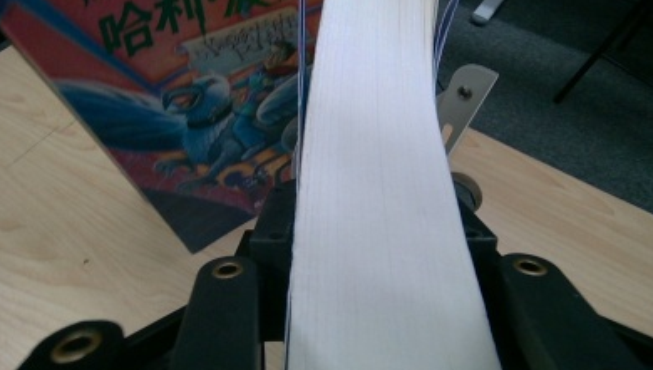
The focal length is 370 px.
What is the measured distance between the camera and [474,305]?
0.214 ft

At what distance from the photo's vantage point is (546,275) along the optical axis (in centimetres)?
6.6

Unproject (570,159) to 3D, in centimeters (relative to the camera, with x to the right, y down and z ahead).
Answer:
(79.5, -8.2, 117.6)

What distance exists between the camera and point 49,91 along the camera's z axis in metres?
0.417

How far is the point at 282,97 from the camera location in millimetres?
266

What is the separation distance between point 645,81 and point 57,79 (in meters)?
1.645

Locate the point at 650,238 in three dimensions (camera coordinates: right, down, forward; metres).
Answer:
(0.310, 0.051, 0.345)

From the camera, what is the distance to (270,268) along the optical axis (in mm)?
76

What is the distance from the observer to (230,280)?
6.6cm

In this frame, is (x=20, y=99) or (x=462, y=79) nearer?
(x=462, y=79)

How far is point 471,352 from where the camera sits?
0.061 m

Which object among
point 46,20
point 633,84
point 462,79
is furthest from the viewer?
point 633,84

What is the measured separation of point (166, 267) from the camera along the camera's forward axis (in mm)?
322

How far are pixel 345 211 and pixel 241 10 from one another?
0.161 metres

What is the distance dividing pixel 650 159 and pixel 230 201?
4.747 feet

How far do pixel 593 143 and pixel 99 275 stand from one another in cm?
143.2

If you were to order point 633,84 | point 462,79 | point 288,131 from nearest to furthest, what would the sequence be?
point 462,79 → point 288,131 → point 633,84

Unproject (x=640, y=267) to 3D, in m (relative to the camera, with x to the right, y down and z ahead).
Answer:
(0.288, 0.075, 0.331)

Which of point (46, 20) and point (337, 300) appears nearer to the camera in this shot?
point (337, 300)

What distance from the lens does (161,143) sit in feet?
0.730

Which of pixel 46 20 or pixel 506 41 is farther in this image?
pixel 506 41

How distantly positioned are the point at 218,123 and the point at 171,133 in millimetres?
32

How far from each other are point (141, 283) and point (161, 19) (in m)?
0.231
